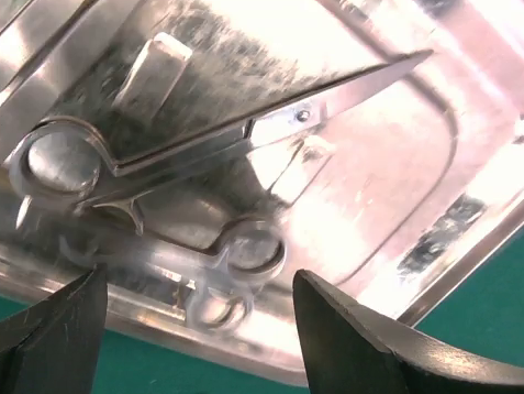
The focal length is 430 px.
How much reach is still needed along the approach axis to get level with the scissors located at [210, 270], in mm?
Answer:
14 millimeters
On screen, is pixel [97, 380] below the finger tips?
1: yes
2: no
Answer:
1
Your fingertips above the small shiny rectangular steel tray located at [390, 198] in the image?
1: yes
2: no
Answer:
2
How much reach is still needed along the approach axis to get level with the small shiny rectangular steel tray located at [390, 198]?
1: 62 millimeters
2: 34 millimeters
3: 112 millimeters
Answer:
2
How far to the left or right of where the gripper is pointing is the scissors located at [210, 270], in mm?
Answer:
right 4 millimeters
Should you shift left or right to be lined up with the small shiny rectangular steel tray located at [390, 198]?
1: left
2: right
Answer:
2
